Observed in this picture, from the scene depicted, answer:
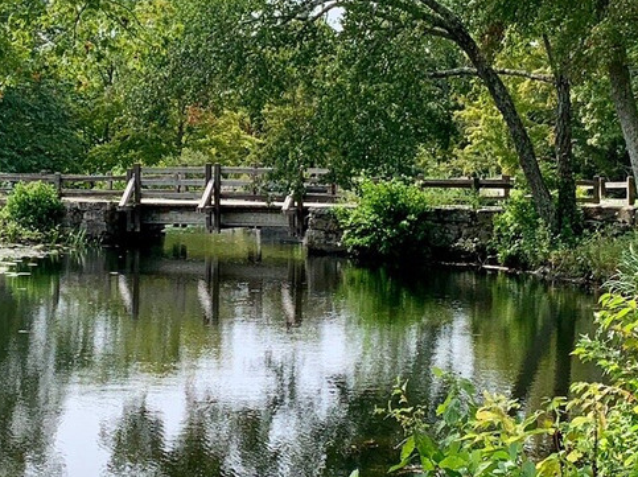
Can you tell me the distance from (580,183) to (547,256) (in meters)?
10.1

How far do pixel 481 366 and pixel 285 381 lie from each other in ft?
6.96

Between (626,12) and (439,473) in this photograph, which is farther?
(626,12)

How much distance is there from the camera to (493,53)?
19.0m

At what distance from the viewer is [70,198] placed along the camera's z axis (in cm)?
2504

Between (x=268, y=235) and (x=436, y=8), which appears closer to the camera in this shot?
(x=436, y=8)

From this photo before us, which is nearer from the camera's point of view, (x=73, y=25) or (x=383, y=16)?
(x=73, y=25)

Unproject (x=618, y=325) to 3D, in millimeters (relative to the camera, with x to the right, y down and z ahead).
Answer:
(1577, 451, 5650)

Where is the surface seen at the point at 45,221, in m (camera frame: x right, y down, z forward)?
(-6.63, -0.40, 23.69)

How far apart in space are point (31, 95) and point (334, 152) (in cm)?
1846

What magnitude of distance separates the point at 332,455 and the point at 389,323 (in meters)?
6.25

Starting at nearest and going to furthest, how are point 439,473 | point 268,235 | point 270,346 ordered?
point 439,473
point 270,346
point 268,235

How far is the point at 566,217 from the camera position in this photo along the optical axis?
19396 mm

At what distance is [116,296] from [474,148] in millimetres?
14487

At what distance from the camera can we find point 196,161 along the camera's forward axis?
112 feet

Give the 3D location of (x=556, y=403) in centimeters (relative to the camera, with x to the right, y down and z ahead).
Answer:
(105, 73, 476)

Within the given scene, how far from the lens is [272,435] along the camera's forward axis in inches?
328

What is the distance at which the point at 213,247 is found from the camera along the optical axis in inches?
1035

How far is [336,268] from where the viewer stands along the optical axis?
67.8ft

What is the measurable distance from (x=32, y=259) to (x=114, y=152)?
1532cm

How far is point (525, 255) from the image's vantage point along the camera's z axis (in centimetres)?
1960

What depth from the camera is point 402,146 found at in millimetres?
18217

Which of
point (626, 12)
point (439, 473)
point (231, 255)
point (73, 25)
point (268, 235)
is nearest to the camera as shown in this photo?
point (439, 473)
